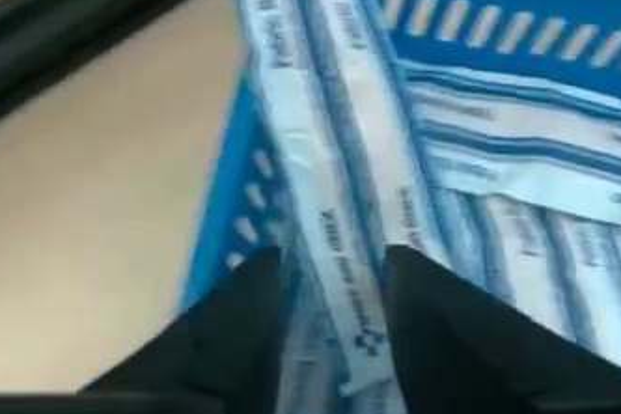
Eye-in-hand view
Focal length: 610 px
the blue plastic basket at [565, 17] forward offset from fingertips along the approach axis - 3.2cm
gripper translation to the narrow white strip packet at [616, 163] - right 6.7cm, up 1.0cm and forward 3.5cm
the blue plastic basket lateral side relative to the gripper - right
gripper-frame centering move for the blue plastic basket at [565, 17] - right 4.9cm and up 4.3cm
